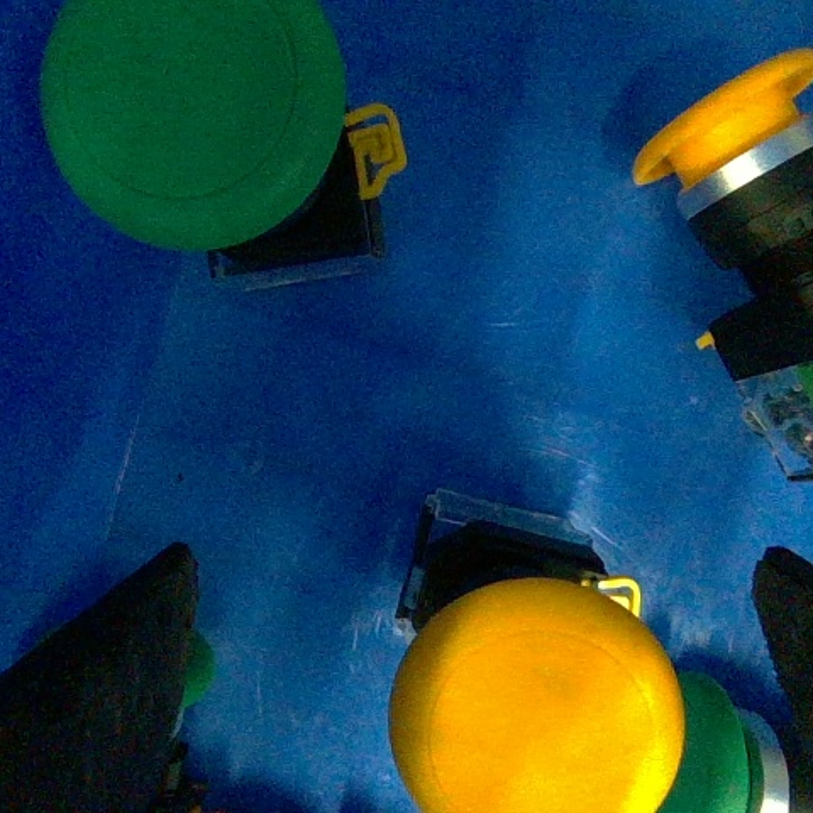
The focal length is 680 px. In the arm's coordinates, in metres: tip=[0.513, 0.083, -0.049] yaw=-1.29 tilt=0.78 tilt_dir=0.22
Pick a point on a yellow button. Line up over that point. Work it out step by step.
Yellow button: pixel (536, 710)
Where the gripper would land: (434, 565)
Gap right in the image ≈ 0.007 m
Gap up in the image ≈ -0.019 m
Image right, in the arm's axes = (cos(yaw), sin(yaw)) = (cos(-1.29), sin(-1.29)) = (0.277, -0.961)
Image up, in the arm's axes = (-sin(yaw), cos(yaw)) = (0.961, 0.277)
Move = gap right * image right + gap up * image up = 0.007 * (0.277, -0.961) + (-0.019) * (0.961, 0.277) = (-0.016, -0.012) m
Target = tip + move = (0.513, 0.083) + (-0.016, -0.012) = (0.497, 0.071) m
Length of the move = sqrt((-0.016)^2 + (-0.012)^2) = 0.02000 m
Lined up already (within 0.02 m)? 0.02000 >= 0.02, so no
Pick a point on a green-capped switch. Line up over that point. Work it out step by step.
Green-capped switch: pixel (193, 119)
Where the gripper would land: (434, 565)
Gap right in the image ≈ -0.038 m
Gap up in the image ≈ 0.053 m
Image right, in the arm's axes = (cos(yaw), sin(yaw)) = (cos(-1.29), sin(-1.29)) = (0.277, -0.961)
Image up, in the arm's axes = (-sin(yaw), cos(yaw)) = (0.961, 0.277)
Move = gap right * image right + gap up * image up = -0.038 * (0.277, -0.961) + 0.053 * (0.961, 0.277) = (0.040, 0.051) m
Target = tip + move = (0.513, 0.083) + (0.040, 0.051) = (0.553, 0.134) m
Length of the move = sqrt(0.040^2 + 0.051^2) = 0.065 m
Lined up already (within 0.02 m)? 0.065 >= 0.02, so no
